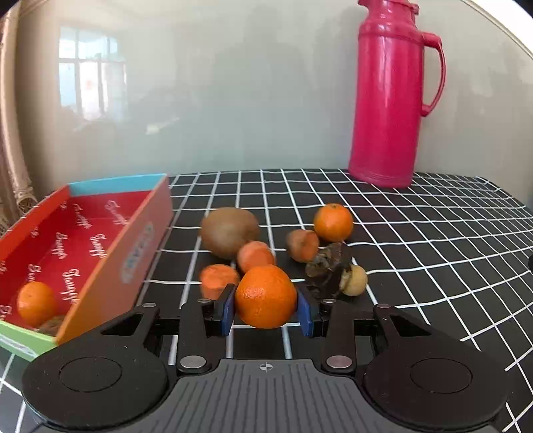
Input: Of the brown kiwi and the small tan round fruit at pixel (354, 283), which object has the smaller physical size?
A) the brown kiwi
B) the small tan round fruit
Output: B
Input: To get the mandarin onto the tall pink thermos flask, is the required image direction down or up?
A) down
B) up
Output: B
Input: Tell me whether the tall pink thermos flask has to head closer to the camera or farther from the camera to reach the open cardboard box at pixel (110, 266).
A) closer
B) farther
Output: A
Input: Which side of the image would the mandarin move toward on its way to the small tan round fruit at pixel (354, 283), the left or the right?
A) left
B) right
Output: B
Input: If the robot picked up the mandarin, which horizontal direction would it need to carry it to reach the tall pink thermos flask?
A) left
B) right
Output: B
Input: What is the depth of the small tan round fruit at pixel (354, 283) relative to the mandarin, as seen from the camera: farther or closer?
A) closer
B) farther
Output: B
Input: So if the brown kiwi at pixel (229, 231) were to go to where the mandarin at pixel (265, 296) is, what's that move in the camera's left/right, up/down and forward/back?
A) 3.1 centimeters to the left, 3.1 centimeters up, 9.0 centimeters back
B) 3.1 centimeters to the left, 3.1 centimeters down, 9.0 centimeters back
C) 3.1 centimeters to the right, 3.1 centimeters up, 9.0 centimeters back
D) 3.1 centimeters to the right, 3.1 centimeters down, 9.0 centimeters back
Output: D
